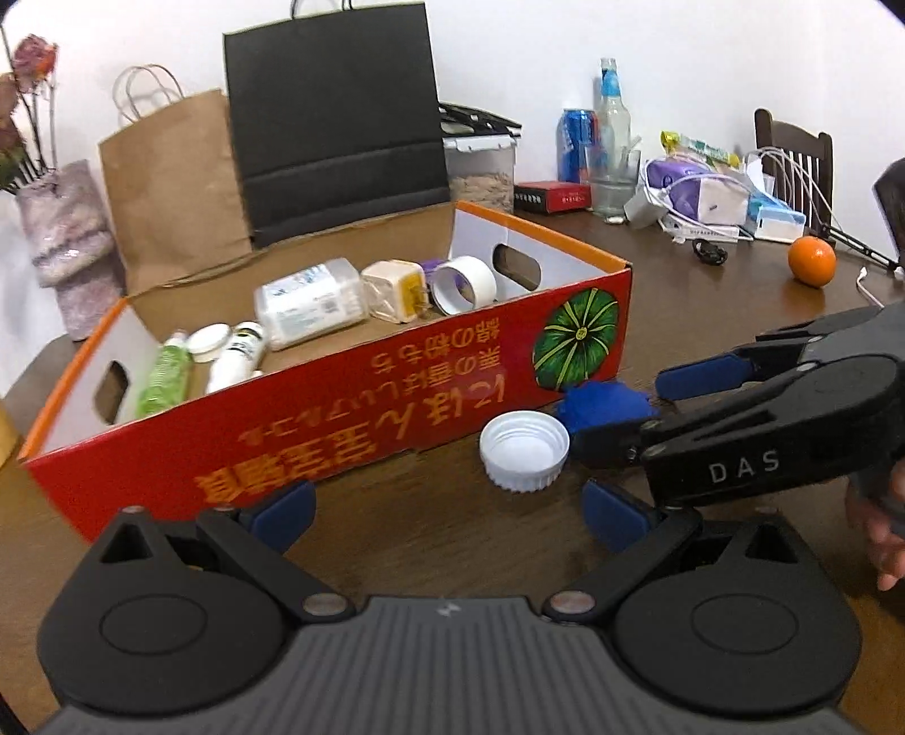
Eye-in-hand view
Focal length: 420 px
Question: The white cap located at [524, 449]: how wide? Round it.
Answer: 4 cm

Question: What is the distance between the blue cap located at [602, 404] and the yellow-faced plug located at [396, 292], measured point to point? Round it.
Answer: 17 cm

Question: Who's farther from the camera here, the white tube or the yellow-faced plug?
Answer: The yellow-faced plug

Question: hey which is further back, the green bottle or the blue cap located at [602, 404]
Answer: The green bottle

